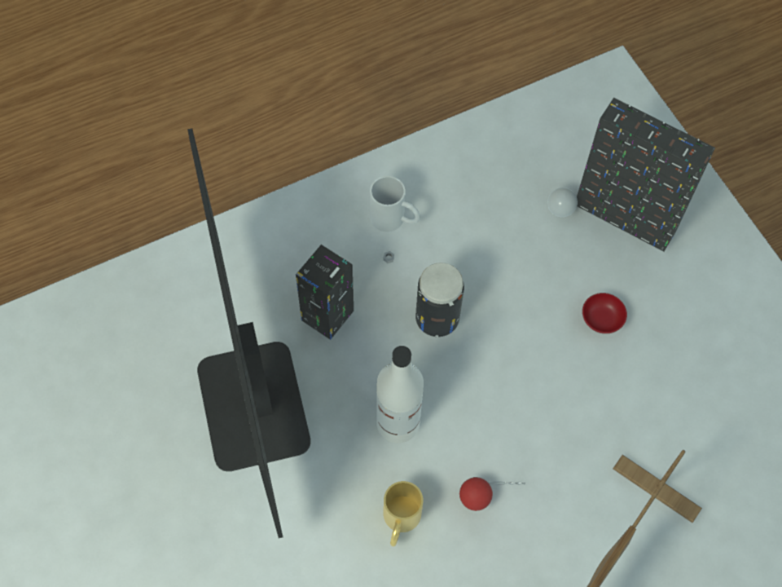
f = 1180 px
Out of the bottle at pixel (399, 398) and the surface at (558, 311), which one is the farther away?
surface at (558, 311)
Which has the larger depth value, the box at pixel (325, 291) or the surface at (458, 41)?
surface at (458, 41)
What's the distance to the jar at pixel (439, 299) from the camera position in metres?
2.02
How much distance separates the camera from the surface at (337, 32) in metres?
3.22
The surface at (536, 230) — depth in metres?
2.26
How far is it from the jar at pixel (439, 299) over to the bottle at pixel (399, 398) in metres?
0.22
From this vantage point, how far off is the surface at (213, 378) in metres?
2.10
